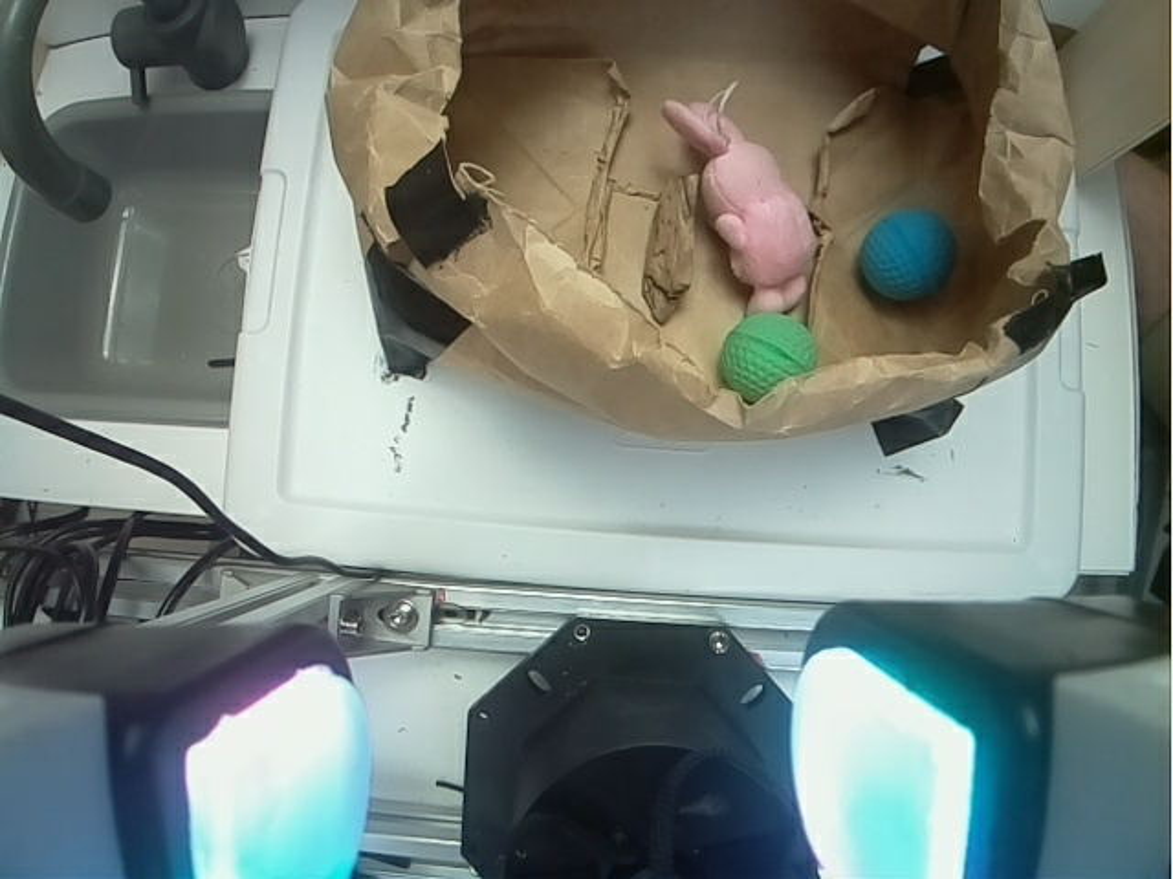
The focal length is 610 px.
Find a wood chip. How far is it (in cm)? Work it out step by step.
Position in the image: (669, 259)
Edges: (663, 325), (676, 177)
Size in the image = sqrt((676 - 663)^2 + (325 - 177)^2) = 149 px
Actual size: about 6.5 cm
Distance = focal length * actual size / size in the image = 610 * 6.5 / 149 = 26.6 cm
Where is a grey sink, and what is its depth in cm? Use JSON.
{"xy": [129, 259], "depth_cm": 36.2}
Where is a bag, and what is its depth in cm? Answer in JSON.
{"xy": [552, 292], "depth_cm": 16.4}
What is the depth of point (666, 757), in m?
0.198
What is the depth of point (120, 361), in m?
0.357
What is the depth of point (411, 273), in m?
0.183
